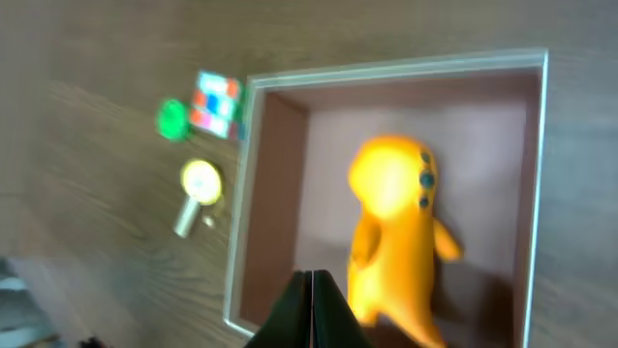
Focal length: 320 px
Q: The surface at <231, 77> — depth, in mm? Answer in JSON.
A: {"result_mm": 388}
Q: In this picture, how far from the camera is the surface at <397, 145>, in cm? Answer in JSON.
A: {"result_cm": 23.0}
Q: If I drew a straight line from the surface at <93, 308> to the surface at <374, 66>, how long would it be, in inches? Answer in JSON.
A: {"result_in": 22.2}
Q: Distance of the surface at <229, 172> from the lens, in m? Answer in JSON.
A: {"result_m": 0.377}
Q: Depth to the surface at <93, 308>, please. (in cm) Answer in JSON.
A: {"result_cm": 50.5}
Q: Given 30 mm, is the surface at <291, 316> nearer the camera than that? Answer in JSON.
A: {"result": false}
